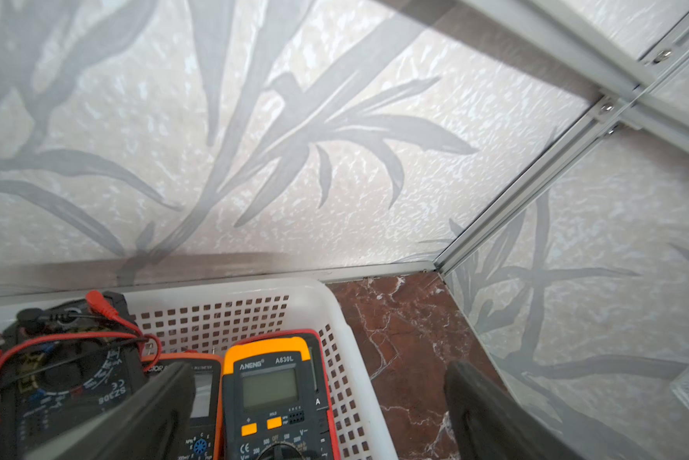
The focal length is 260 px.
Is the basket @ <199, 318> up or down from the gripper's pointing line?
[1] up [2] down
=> 2
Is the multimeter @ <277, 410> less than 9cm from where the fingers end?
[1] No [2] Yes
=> 1
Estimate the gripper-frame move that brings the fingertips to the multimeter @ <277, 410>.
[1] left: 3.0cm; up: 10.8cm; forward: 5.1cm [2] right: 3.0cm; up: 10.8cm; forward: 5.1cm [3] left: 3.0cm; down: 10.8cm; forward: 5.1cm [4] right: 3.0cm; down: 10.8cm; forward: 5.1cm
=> 3
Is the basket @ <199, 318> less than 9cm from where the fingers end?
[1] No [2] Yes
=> 1
